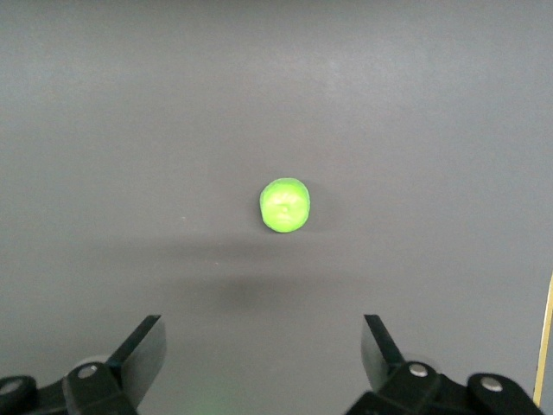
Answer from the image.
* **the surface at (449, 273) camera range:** 51.4 cm.
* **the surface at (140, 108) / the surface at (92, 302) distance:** 31.7 cm.
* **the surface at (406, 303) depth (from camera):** 52.5 cm.
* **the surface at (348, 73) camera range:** 46.2 cm.
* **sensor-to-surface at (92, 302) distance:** 53.5 cm.
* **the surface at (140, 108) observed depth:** 47.6 cm.
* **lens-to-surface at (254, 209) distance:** 50.1 cm.
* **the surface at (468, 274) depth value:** 51.4 cm.
